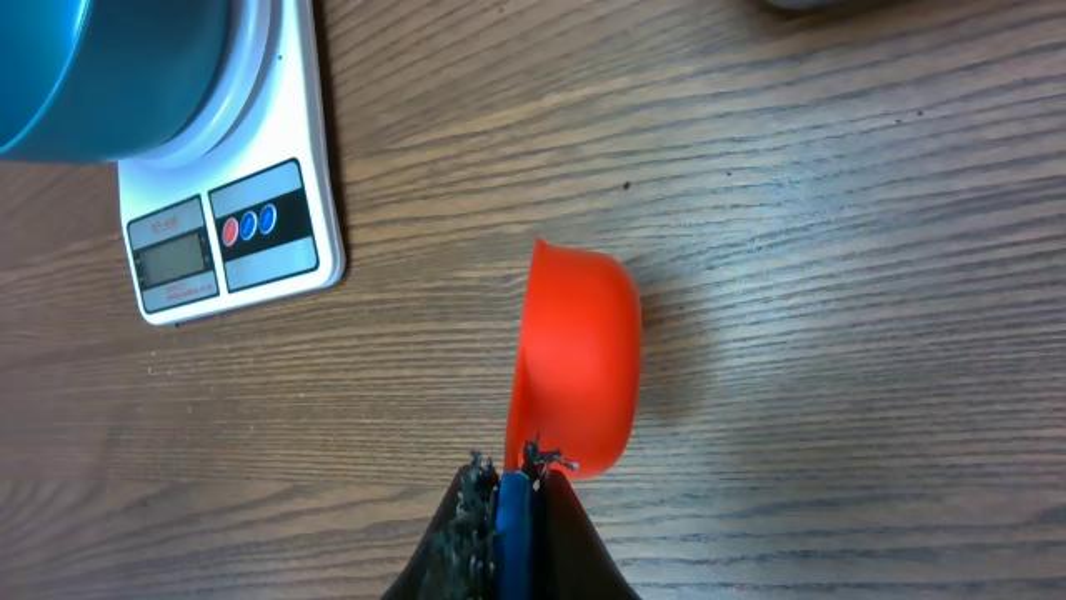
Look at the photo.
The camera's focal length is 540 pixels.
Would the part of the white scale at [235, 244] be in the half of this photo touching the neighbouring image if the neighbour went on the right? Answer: no
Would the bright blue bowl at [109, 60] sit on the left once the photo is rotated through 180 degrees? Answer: no
